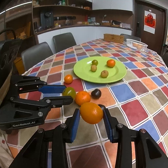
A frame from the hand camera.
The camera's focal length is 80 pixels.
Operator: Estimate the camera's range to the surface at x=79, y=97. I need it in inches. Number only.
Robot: 7.5
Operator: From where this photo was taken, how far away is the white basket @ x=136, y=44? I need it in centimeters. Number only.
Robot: 58.3
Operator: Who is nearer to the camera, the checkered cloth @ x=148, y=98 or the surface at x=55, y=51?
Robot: checkered cloth @ x=148, y=98
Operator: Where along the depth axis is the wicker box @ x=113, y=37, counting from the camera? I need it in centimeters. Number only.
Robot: 80.3
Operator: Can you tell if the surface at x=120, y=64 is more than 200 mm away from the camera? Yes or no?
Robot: Yes
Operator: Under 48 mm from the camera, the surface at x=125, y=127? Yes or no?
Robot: No
